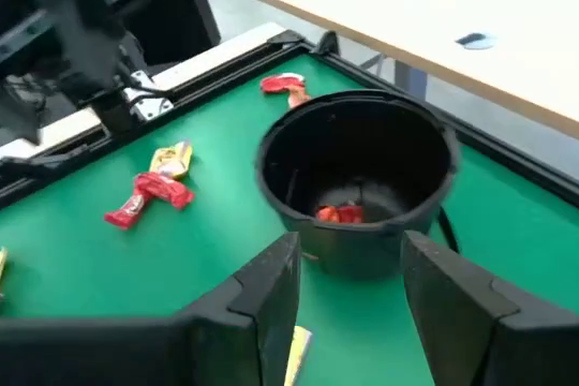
**what sideways move puts the gripper in line with the red candy at <162, 187> in cm?**
22.3 to the left

**How far forward of the tool tip is the red candy at <162, 187>, along the tool axis in cm? Number only.**
34.9

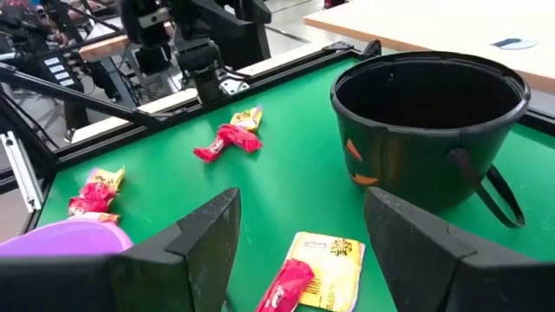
**what sideways move puts the gripper in line with the shiny red crinkled candy wrapper at <97, 194> in cm?**
28.9 to the left

**How far forward of the tool tip is the shiny red crinkled candy wrapper at <97, 194>, along the tool axis in cm? Number only.**
28.8

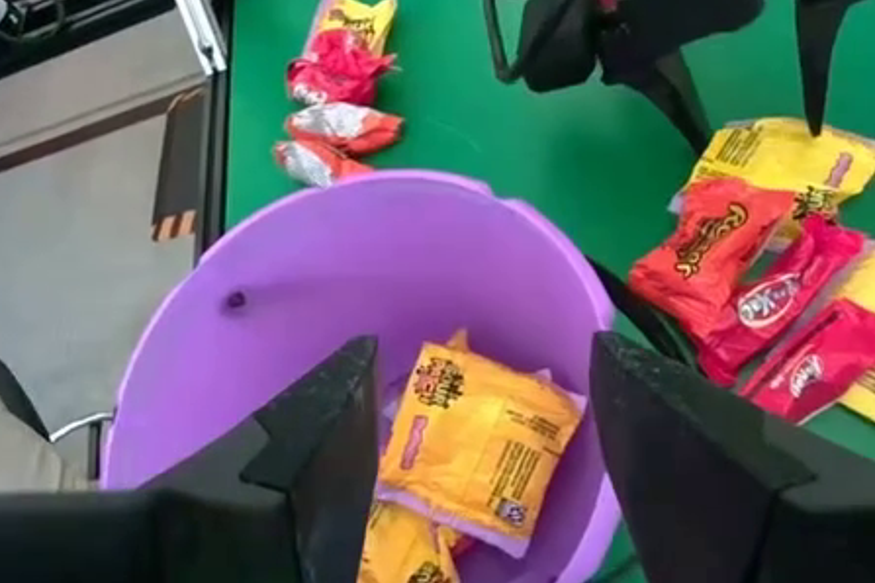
**what sideways move puts the gripper in line with the red sweet at <844, 343> in cm?**
16.3 to the right

**How far forward of the tool tip is the red sweet at <844, 343>, along the tool axis in cm? Number only.**
13.5

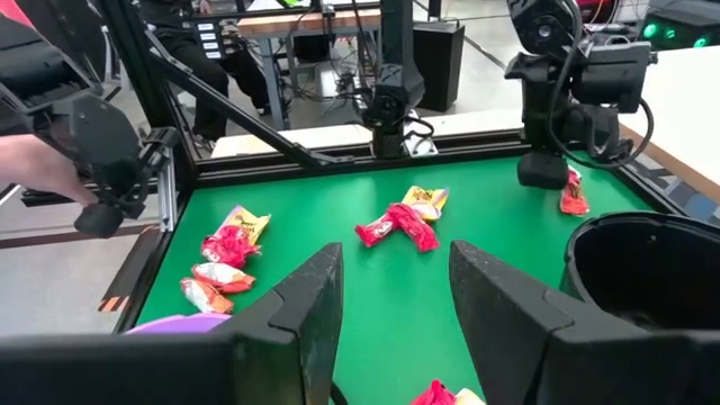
**what sideways move puts the gripper in line with the red candy at <226, 248> in cm?**
18.8 to the left

**How far forward of the tool tip is the red candy at <226, 248>, along the tool axis in cm? Number only.**
33.9

